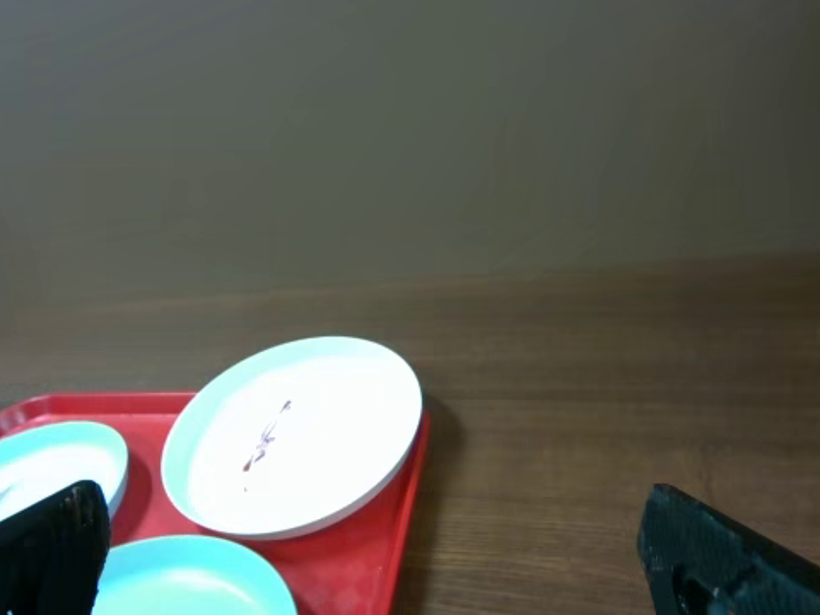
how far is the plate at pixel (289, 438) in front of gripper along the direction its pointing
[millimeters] Still 247mm.
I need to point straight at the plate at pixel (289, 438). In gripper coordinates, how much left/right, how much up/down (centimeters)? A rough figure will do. It's 6cm to the left and 18cm down in the gripper's frame.
